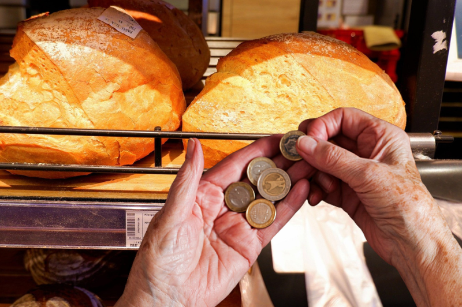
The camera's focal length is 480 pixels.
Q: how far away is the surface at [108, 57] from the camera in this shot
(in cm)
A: Approximately 62.3 centimetres.
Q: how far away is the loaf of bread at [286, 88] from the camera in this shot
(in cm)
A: Approximately 64.4 centimetres.
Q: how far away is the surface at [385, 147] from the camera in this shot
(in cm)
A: Approximately 51.3 centimetres.
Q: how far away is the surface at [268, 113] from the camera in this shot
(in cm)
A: Approximately 63.5 centimetres.
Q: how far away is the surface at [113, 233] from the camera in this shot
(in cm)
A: Approximately 58.6 centimetres.
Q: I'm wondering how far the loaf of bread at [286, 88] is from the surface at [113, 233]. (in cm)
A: Approximately 29.2 centimetres.
